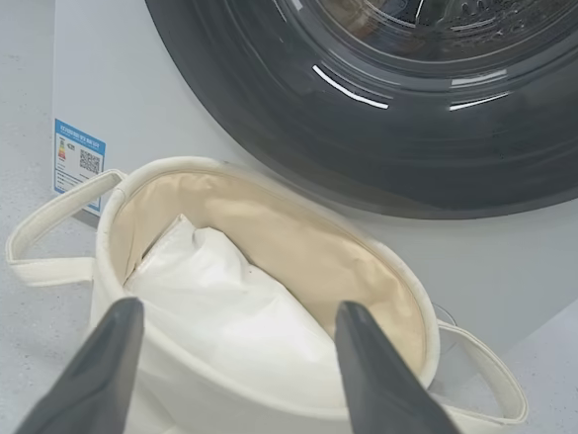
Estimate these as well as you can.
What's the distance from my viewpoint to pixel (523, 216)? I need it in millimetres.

472

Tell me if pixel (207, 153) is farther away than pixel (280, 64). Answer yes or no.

Yes.

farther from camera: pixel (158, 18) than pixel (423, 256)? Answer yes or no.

No.

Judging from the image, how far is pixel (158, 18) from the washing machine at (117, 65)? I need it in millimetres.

105

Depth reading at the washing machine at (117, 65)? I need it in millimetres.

498

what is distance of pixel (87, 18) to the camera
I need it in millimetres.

475

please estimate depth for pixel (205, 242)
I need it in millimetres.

535

